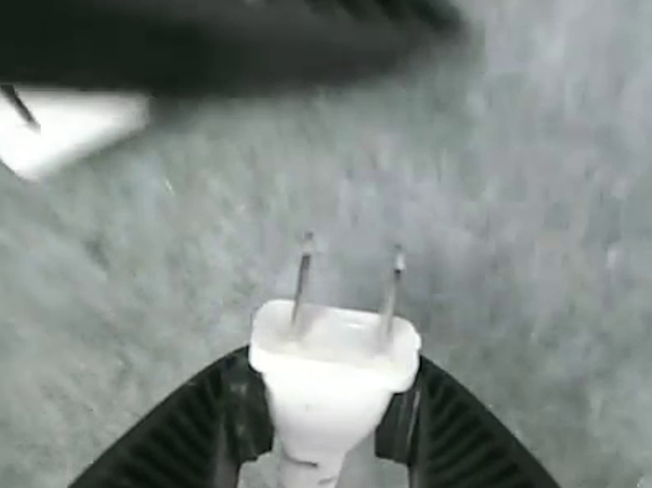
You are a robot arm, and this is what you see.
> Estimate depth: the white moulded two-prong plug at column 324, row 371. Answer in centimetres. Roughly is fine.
12
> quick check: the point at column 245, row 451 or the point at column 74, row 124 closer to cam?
point at column 245, row 451
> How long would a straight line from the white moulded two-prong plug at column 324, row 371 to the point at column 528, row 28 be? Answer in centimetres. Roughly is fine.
9
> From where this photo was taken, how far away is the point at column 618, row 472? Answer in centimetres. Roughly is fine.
20
